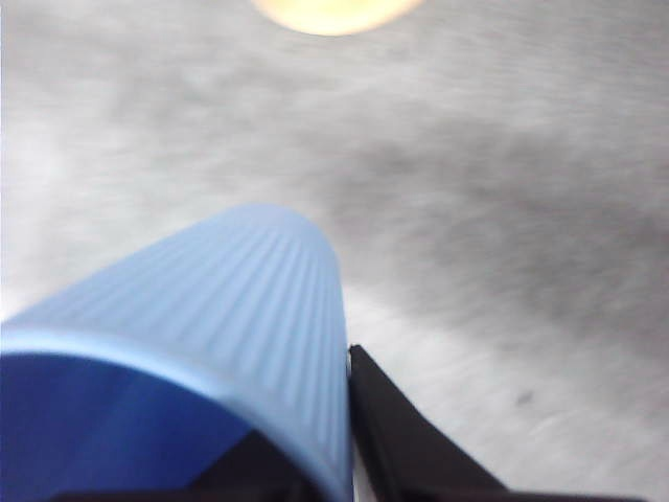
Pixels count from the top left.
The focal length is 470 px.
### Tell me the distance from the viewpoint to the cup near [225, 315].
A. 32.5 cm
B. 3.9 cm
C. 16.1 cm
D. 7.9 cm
D. 7.9 cm

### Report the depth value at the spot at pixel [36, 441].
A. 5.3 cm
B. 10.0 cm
B. 10.0 cm

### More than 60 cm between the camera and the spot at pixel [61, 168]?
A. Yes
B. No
B. No

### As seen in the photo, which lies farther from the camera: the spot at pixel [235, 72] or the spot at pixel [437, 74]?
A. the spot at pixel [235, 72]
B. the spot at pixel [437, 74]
A. the spot at pixel [235, 72]

